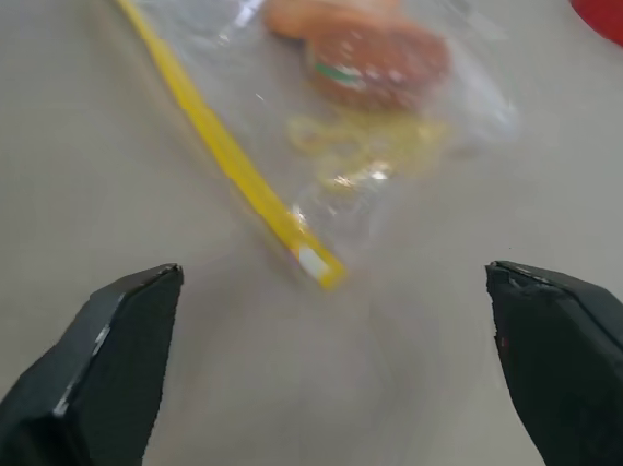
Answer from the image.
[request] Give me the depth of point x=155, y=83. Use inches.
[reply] Close to 8 inches.
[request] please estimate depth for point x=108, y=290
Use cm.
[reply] It's about 7 centimeters away.
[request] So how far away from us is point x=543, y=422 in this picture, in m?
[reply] Point x=543, y=422 sits about 0.08 meters away.
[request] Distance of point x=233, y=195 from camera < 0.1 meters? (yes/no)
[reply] no
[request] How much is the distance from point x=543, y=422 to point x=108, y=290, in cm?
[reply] That's roughly 8 centimeters.
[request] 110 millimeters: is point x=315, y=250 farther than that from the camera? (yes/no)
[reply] yes
